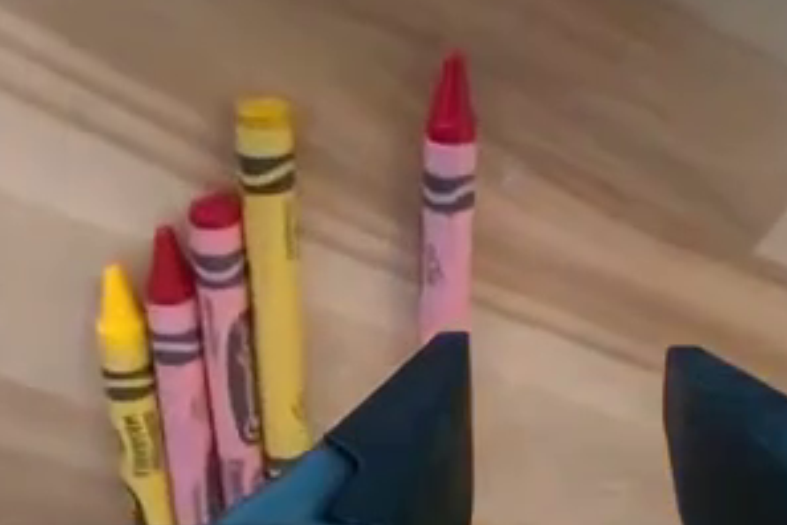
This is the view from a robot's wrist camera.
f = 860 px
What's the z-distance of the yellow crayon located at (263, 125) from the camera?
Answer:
13.3 cm
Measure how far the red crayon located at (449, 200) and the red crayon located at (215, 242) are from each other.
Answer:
3.8 cm
